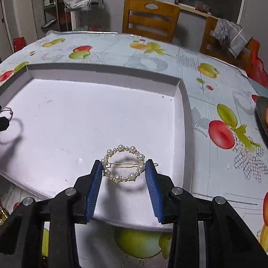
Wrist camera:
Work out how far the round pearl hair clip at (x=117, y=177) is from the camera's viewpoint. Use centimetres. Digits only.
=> 12.5
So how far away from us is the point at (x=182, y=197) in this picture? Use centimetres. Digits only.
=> 7.3
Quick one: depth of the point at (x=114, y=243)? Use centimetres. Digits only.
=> 10.3
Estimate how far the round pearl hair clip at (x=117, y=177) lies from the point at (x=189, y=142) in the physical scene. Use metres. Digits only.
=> 0.078
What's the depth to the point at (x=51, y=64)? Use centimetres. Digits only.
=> 20.2
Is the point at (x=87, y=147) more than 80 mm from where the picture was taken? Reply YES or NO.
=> YES
